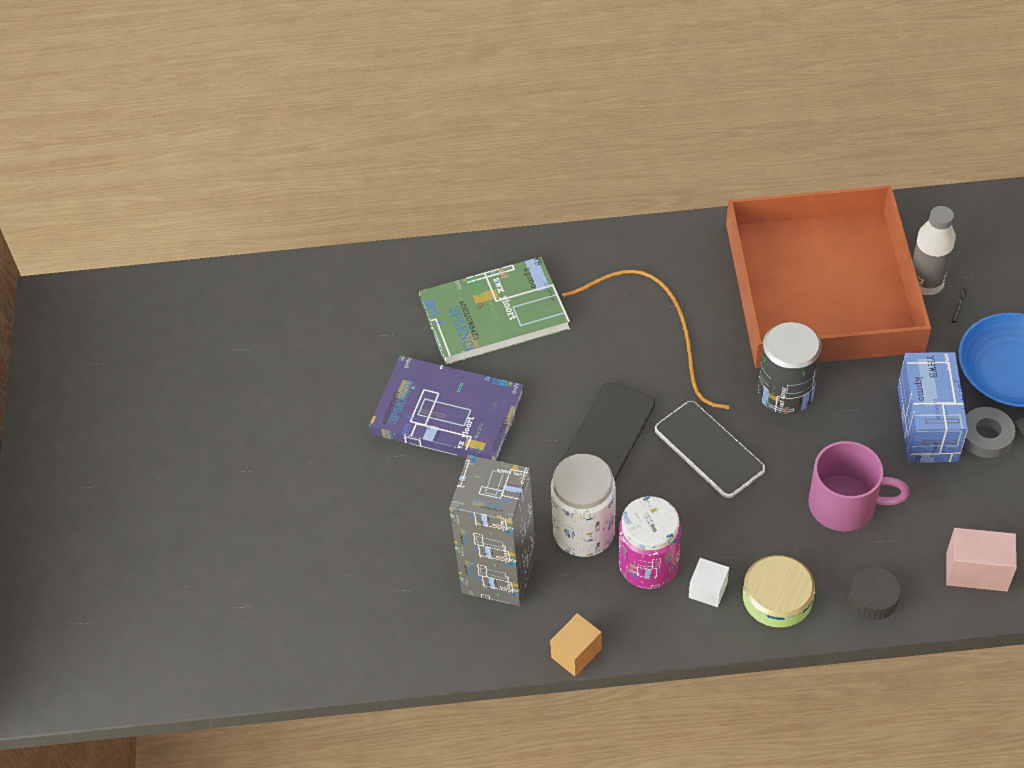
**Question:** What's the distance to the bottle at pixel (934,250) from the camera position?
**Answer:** Depth: 2.30m.

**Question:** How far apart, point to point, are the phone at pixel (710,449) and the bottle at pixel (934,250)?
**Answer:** The distance is about 0.41m.

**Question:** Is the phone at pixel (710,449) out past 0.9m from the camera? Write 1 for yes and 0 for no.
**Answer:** 1

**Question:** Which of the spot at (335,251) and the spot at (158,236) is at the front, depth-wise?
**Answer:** The spot at (335,251).

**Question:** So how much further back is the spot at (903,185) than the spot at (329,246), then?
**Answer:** 1.10m farther.

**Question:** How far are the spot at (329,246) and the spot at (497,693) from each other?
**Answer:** Best guess: 0.74m.

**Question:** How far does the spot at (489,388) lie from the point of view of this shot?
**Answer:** Looks like 2.29m.

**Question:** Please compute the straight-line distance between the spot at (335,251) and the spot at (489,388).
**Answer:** Approximately 0.34m.

